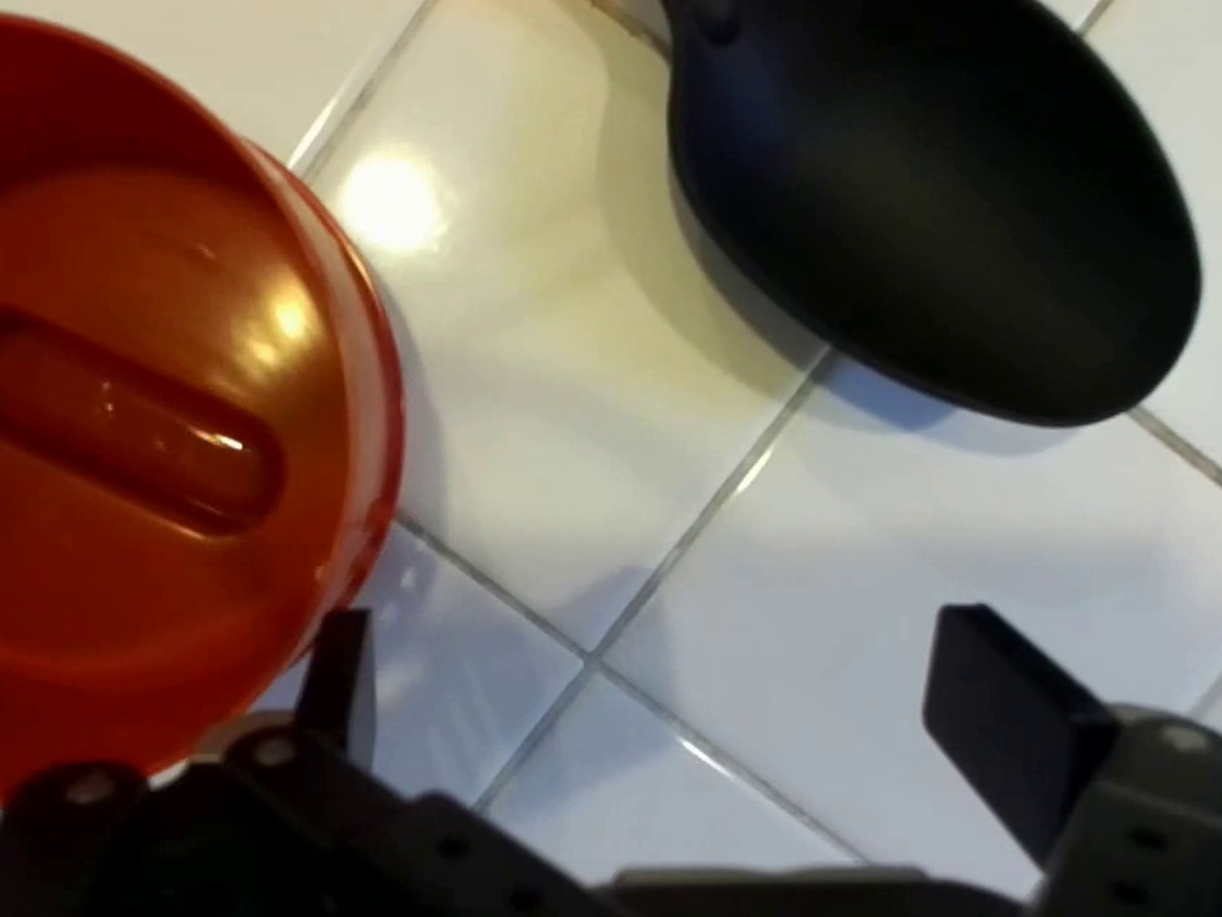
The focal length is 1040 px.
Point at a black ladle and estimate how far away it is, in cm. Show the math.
Position in the image: (925, 179)
Edge pixels: (696, 212), (1187, 212)
Size in the image = 1187 - 696 = 491 px
Physical size ≈ 8.4 cm
Depth = focal length * physical size / size in the image = 1040 * 8.4 / 491 = 17.8 cm
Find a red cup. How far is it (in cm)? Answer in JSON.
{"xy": [7, 528], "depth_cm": 21.8}
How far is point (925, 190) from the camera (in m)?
0.192
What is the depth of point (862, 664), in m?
0.228
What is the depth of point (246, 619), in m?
0.218
